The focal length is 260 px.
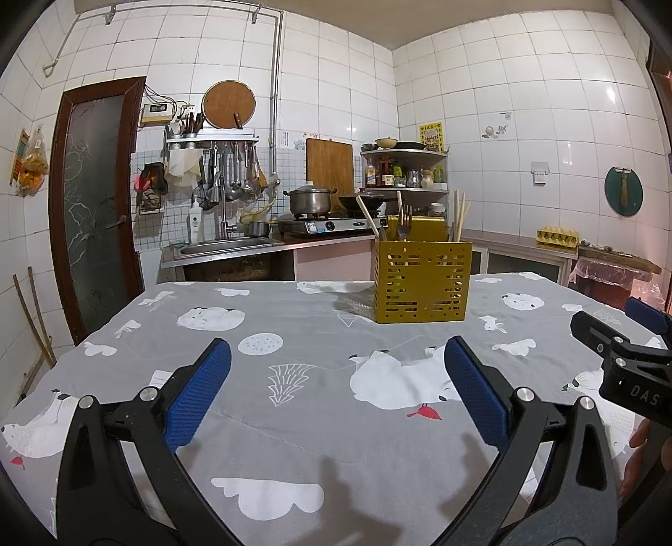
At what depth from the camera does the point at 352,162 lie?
201.2cm

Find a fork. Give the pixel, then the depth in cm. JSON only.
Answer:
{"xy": [404, 225], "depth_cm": 43.5}

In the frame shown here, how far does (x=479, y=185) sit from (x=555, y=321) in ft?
5.91

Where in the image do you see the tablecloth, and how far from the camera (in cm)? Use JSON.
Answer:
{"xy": [294, 336], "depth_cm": 35.6}

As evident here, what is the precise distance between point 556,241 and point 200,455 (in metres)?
1.78

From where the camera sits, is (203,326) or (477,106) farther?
(477,106)

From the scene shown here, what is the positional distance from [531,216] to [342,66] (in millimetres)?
1974

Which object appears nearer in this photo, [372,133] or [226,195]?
[226,195]

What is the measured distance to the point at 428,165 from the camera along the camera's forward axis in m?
2.06

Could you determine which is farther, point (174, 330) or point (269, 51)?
point (269, 51)

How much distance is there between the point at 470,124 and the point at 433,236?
1.93m

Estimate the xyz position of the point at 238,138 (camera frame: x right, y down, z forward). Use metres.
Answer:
(-0.602, -0.798, 1.383)

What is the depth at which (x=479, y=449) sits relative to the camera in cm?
14.8

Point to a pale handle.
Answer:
[367, 216]

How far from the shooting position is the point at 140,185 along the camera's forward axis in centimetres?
112.2

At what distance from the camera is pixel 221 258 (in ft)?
3.29

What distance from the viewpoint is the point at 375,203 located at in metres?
1.68

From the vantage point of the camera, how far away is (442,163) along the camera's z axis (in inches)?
78.92

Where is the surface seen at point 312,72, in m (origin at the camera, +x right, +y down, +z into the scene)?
(-0.185, -1.565, 1.644)

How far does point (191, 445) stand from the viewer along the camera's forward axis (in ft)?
0.50

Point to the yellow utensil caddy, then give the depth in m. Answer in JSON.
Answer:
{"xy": [422, 282], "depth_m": 0.384}
